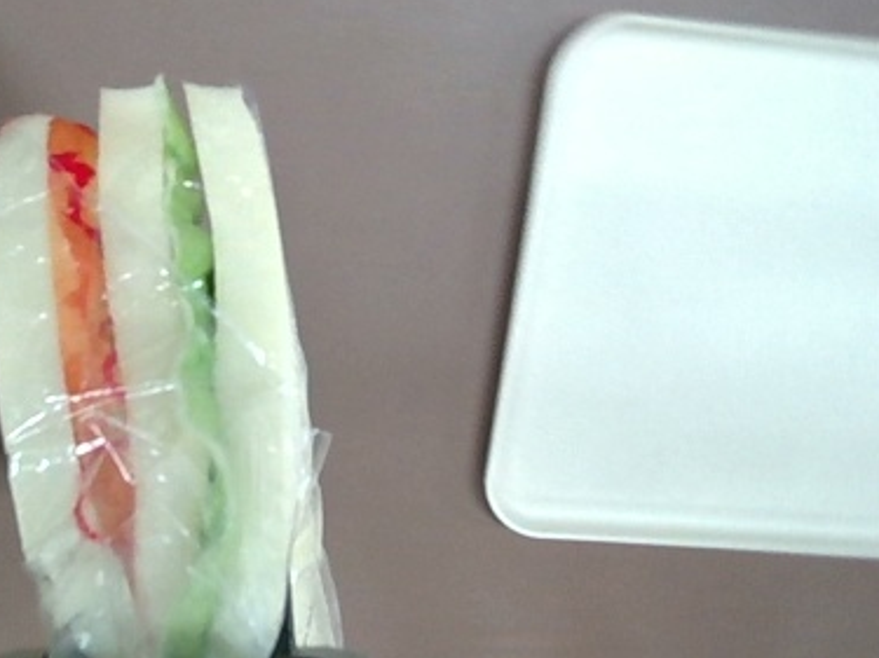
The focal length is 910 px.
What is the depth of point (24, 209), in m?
0.12
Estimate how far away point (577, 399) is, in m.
0.47
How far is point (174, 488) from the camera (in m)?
0.12
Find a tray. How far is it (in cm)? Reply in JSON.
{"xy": [795, 286], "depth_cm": 45.7}
